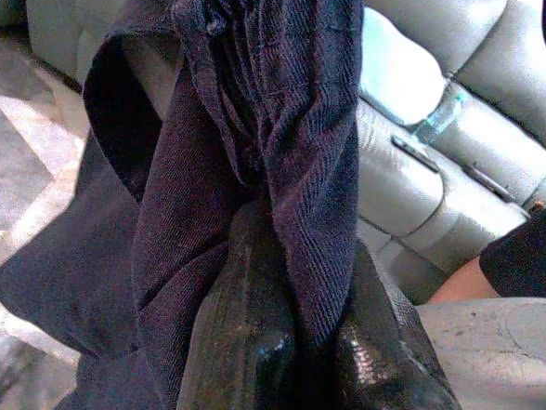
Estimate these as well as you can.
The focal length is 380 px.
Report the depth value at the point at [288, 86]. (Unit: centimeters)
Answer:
approximately 6.6 centimeters
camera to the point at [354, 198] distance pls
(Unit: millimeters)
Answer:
approximately 65 millimeters
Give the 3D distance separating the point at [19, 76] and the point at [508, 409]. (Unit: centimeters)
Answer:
approximately 128.4 centimeters
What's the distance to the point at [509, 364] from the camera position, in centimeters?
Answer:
approximately 23.4 centimeters
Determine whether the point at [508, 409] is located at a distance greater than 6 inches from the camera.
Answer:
yep
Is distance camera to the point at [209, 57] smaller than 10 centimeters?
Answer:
yep
